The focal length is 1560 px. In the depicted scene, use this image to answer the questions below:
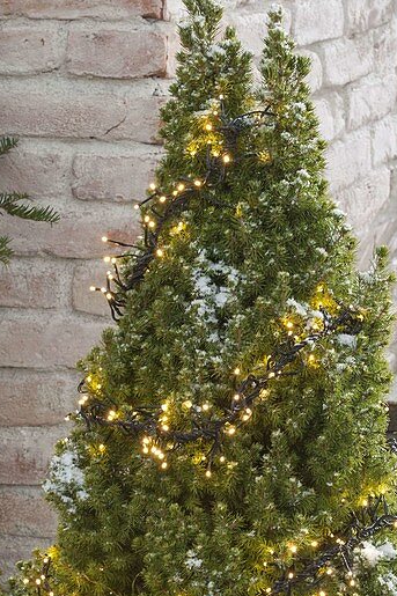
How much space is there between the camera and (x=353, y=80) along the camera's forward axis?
399 cm

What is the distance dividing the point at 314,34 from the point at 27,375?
44.0 inches

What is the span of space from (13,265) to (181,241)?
2.52 feet

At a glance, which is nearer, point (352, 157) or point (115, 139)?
point (115, 139)

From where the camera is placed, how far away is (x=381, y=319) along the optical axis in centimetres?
264

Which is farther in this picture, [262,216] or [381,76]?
[381,76]

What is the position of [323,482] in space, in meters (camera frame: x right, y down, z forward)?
(0.21, 0.30, 2.57)

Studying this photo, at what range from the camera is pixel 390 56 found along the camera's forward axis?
166 inches

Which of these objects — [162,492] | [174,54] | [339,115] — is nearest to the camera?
[162,492]

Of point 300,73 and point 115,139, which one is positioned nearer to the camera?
point 300,73

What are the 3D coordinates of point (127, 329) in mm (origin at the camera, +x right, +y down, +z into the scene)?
(-120, 53, 2660)

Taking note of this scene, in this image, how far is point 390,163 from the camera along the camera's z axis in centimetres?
423

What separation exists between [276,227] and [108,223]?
0.72 m

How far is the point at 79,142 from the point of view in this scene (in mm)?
3239

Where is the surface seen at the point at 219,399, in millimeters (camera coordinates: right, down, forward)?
(34, 169, 2584)

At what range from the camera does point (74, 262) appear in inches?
129

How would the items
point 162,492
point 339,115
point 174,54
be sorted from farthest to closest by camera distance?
point 339,115, point 174,54, point 162,492

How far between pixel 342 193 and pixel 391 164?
380mm

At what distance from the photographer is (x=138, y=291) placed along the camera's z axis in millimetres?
2672

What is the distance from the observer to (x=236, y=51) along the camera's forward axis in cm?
266

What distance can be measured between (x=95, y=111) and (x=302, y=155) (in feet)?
2.36

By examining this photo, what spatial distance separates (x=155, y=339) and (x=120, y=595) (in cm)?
44

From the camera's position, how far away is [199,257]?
102 inches
